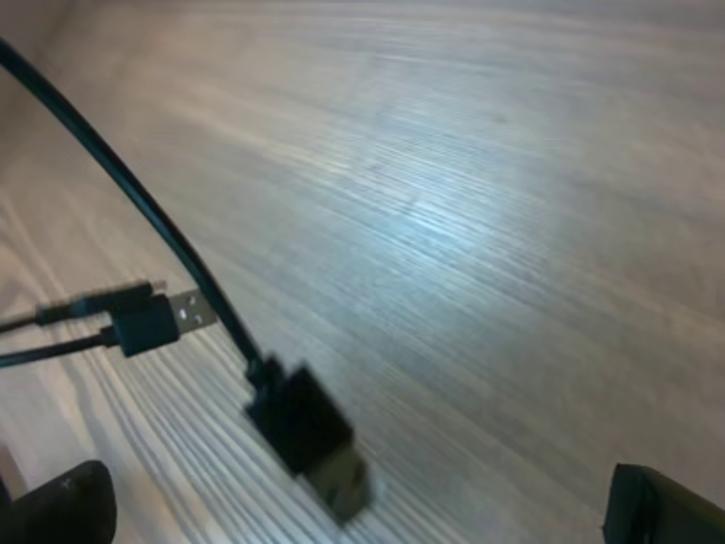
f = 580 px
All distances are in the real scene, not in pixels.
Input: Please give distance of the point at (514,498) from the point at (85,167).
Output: ~550 mm
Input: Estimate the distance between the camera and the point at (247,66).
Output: ~512 mm
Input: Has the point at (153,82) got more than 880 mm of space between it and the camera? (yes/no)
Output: no
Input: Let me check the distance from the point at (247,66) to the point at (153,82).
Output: ~143 mm
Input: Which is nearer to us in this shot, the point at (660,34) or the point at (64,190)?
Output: the point at (660,34)
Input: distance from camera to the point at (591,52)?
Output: ~324 mm
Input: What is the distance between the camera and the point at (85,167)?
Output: ~614 mm
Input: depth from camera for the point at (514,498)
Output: ~261 mm
